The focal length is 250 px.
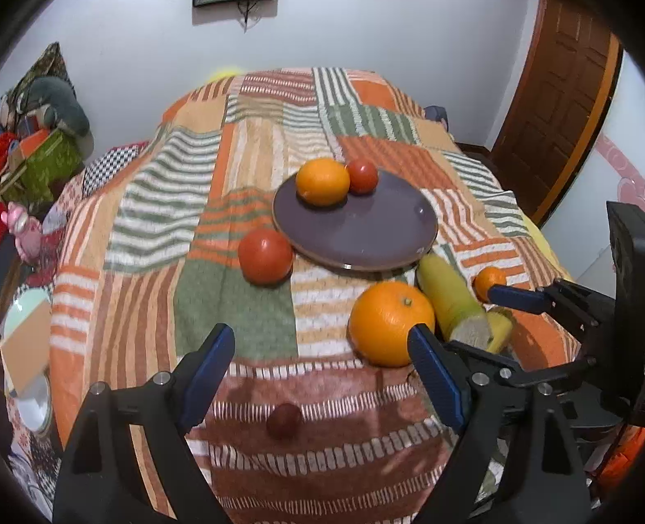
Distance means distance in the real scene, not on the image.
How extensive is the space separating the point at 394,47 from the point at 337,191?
1.42m

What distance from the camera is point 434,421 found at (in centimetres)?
13.9

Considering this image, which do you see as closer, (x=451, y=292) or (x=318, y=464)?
(x=318, y=464)

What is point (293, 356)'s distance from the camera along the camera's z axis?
18.4cm

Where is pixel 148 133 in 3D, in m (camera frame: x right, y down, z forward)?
(-0.979, -0.719, 1.029)

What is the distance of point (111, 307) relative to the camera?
196mm

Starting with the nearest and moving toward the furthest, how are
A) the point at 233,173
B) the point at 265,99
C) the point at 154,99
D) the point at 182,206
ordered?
the point at 182,206, the point at 233,173, the point at 265,99, the point at 154,99

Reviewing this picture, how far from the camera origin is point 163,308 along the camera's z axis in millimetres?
188

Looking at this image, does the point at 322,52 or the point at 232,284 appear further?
the point at 322,52

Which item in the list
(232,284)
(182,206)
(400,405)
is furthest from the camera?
(182,206)

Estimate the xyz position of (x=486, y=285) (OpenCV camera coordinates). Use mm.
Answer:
(168, 25, 218)

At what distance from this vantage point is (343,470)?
4.71 inches

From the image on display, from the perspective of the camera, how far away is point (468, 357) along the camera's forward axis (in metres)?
0.12

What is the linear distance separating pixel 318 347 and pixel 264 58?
1361mm

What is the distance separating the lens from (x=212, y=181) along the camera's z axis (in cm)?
32.5

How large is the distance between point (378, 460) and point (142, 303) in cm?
23.4

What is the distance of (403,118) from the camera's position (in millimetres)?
488

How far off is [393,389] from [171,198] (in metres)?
0.34

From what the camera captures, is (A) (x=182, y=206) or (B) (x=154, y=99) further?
(B) (x=154, y=99)

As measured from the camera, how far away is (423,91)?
4.210ft

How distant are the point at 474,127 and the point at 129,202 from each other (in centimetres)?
229.5

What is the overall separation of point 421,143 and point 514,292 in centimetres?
43.5

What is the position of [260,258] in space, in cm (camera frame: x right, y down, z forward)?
(-5.2, -0.3, 20.8)
